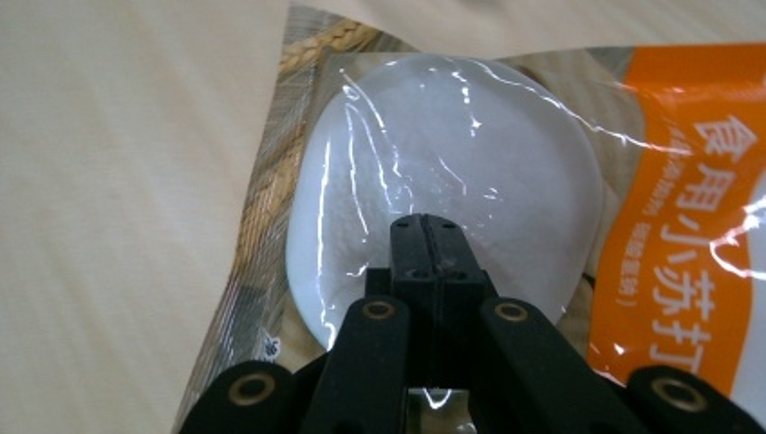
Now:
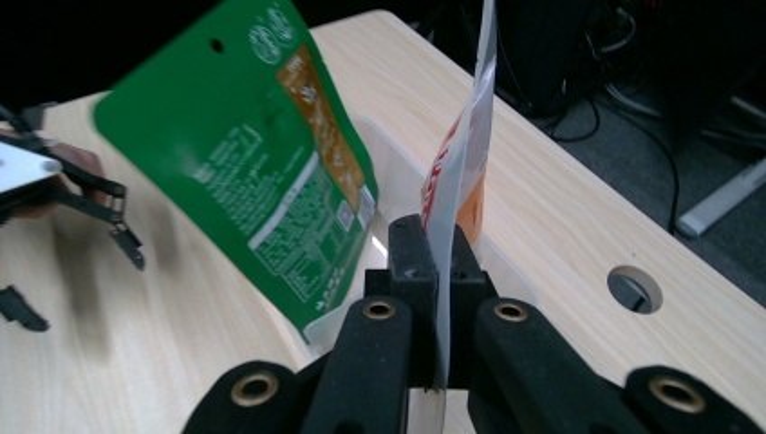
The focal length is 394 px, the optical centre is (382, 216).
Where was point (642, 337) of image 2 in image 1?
out of view
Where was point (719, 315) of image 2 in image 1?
out of view
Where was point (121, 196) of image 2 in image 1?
out of view
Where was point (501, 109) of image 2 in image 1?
out of view
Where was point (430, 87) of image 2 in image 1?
out of view
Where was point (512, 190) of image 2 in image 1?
out of view
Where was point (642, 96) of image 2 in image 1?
out of view
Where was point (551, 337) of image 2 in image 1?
on the gripper
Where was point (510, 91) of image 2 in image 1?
out of view
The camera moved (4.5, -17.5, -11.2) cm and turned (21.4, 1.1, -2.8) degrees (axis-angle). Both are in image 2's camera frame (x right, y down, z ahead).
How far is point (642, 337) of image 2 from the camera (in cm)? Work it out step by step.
In image 1: out of view, so can't triangulate
Depth by eye ≈ 33.5 cm
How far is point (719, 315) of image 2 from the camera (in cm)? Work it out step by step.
In image 1: out of view, so can't triangulate
Depth by eye ≈ 34.8 cm
